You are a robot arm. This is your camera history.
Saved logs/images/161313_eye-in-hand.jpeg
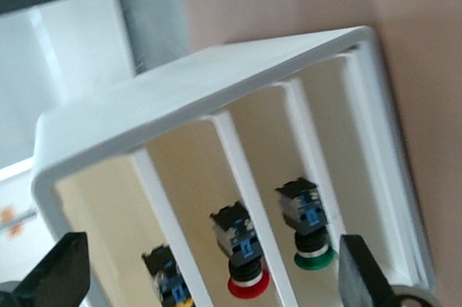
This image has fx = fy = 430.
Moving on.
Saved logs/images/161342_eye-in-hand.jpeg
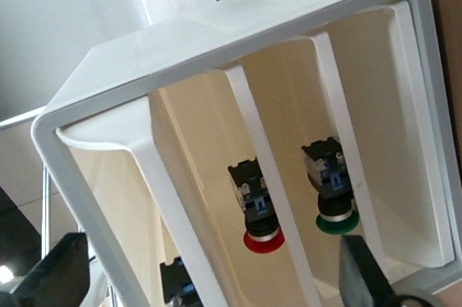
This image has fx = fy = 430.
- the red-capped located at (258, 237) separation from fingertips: 21.2 centimetres.
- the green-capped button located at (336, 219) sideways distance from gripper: Right: 9.3 centimetres.
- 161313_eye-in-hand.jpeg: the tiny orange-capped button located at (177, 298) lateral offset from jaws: Left: 3.9 centimetres.
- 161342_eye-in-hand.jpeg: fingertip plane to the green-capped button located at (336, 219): 19.8 centimetres.
